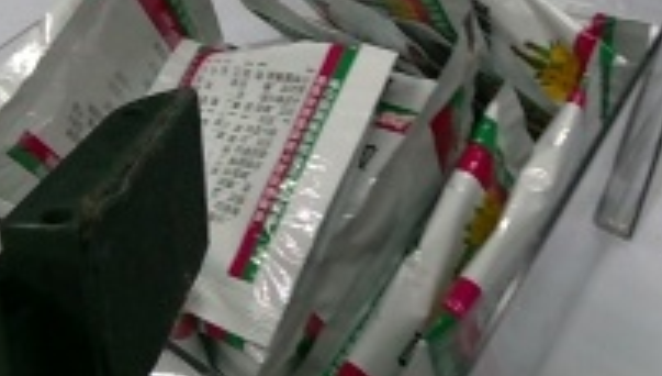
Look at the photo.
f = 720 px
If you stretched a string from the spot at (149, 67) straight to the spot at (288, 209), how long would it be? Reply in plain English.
roughly 7.4 centimetres
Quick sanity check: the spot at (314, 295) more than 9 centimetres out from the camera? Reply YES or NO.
YES
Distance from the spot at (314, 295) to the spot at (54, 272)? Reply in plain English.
Around 6.8 centimetres.
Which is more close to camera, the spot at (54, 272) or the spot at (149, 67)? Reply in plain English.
The spot at (54, 272) is closer.
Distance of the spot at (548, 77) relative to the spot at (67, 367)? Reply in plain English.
Roughly 17.9 centimetres.
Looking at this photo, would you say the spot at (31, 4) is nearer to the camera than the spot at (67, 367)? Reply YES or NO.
NO
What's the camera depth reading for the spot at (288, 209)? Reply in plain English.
The depth is 15.3 centimetres.
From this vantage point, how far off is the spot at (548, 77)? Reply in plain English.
I'd say 21.5 centimetres.
